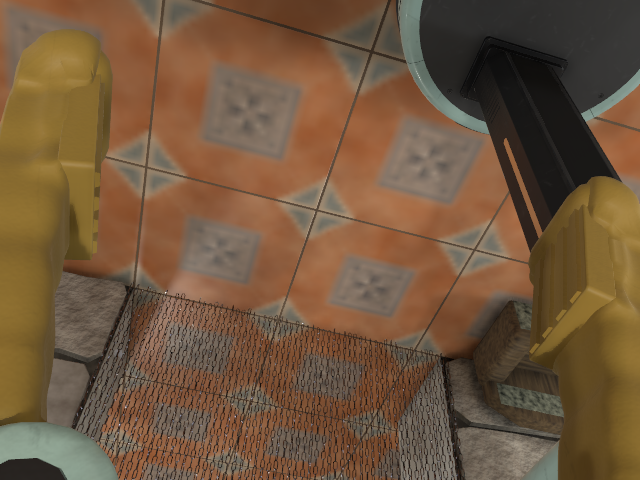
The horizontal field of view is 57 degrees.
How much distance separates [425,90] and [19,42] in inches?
31.45

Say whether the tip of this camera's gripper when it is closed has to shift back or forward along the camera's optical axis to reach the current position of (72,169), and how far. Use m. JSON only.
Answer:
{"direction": "back", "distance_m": 0.042}

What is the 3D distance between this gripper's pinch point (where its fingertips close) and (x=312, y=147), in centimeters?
116.3

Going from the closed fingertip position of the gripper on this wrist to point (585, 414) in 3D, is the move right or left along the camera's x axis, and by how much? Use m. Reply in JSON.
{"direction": "right", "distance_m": 0.037}

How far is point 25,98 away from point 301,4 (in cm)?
106.8

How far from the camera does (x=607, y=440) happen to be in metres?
0.085

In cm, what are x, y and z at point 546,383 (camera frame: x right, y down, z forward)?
(61.8, 39.1, 161.5)

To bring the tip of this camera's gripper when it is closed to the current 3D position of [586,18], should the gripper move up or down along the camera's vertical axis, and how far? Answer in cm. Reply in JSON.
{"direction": "up", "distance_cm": 31.4}

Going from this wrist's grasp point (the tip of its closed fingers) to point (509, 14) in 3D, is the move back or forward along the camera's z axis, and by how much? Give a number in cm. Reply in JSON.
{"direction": "forward", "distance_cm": 75.4}

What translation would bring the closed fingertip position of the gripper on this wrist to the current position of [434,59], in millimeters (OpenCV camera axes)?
(177, -268, 804)

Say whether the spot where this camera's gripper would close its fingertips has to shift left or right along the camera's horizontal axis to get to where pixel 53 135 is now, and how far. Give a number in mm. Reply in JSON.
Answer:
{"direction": "left", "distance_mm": 48}

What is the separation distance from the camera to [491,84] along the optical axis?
868 millimetres

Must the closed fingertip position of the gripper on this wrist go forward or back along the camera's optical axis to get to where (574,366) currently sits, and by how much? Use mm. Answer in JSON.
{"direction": "back", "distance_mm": 28}

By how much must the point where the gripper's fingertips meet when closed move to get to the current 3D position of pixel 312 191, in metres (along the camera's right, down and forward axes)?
(-0.022, -0.093, 1.223)

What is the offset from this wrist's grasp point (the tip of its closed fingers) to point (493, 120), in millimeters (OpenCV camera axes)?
(237, -149, 692)

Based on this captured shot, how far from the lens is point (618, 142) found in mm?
1240

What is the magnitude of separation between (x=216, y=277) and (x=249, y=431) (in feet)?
2.347

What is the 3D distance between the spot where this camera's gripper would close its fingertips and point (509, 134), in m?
0.681

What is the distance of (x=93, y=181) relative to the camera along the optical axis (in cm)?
9.5

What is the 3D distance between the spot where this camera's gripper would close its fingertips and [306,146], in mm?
1163
